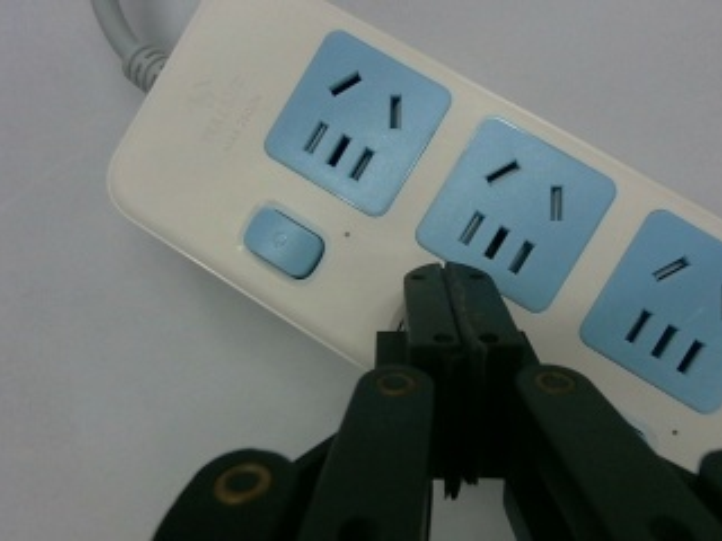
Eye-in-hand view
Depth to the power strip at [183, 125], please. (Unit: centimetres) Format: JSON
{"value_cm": 11.9}
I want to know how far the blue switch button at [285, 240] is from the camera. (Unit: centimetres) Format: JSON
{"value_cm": 11.3}
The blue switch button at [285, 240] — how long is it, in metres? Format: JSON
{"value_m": 0.019}
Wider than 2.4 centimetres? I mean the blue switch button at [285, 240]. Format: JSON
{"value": false}
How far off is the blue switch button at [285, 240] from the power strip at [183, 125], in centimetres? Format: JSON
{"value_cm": 3.9}
